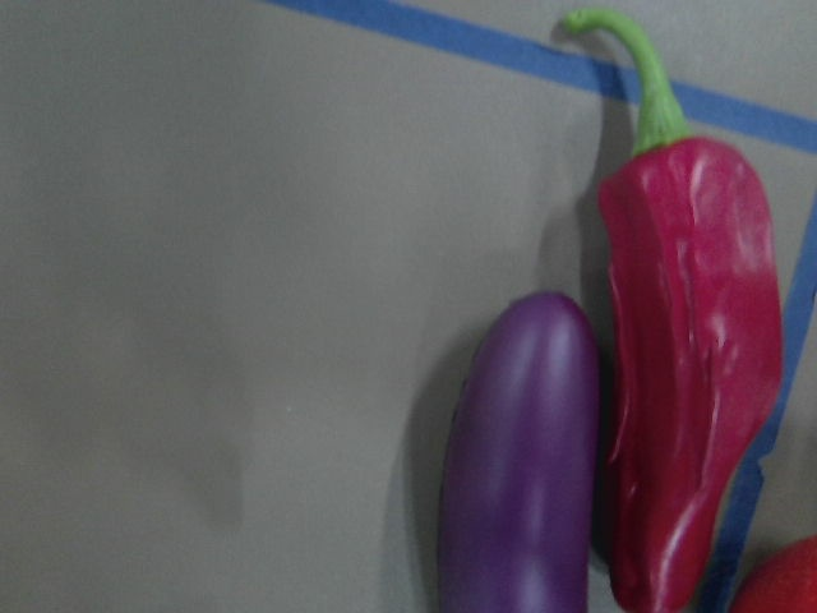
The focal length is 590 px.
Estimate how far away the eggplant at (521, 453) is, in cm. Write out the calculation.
Physical span ≈ 4.2 cm
Opposite edges: (447, 449), (595, 458)
Span in the image = √((595 − 447)² + (458 − 449)²) = 148 px
Distance from the camera = focal length × physical span ÷ span in the image = 590 × 4.2 ÷ 148 = 16.7 cm
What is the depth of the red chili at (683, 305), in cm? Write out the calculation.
Physical span ≈ 14.0 cm
Opposite edges: (664, 73), (705, 563)
Span in the image = √((705 − 664)² + (563 − 73)²) = 492 px
Distance from the camera = focal length × physical span ÷ span in the image = 590 × 14.0 ÷ 492 = 16.8 cm
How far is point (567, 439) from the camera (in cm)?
16.1
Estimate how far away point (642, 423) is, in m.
0.167
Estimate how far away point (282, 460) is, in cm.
18.4
